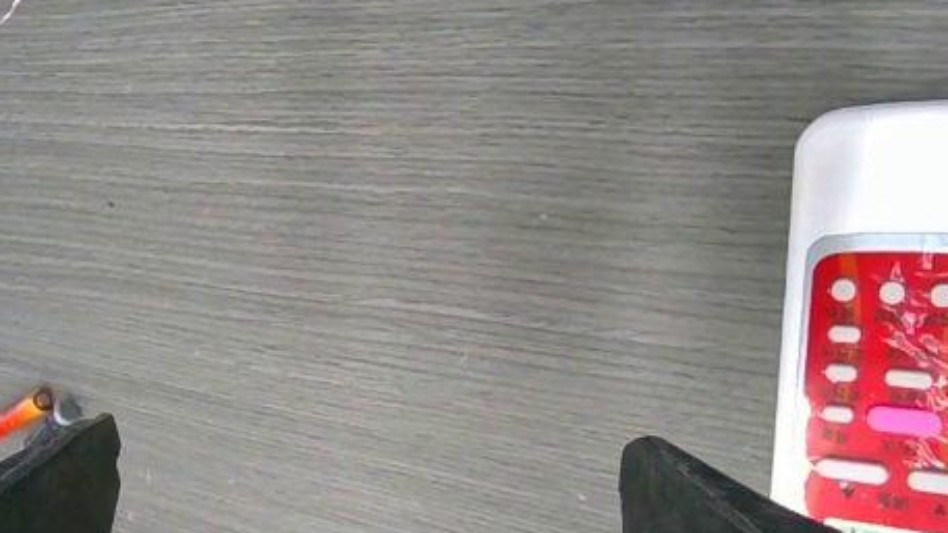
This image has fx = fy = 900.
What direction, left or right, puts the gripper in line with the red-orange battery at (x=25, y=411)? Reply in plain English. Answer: To grasp the red-orange battery at (x=25, y=411), the jaws have to slide left.
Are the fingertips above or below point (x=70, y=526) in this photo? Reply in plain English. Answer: In the photo, the fingertips are above point (x=70, y=526).
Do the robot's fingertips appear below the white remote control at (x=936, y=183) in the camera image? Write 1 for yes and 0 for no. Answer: 1.
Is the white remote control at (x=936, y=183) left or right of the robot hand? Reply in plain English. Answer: With the gripper as reference, the white remote control at (x=936, y=183) sits to the right.
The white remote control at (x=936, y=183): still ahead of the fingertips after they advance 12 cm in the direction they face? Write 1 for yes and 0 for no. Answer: 0
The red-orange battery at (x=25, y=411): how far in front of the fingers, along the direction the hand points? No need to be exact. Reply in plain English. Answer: To be level with the red-orange battery at (x=25, y=411), the gripper must still advance 0.13 m.
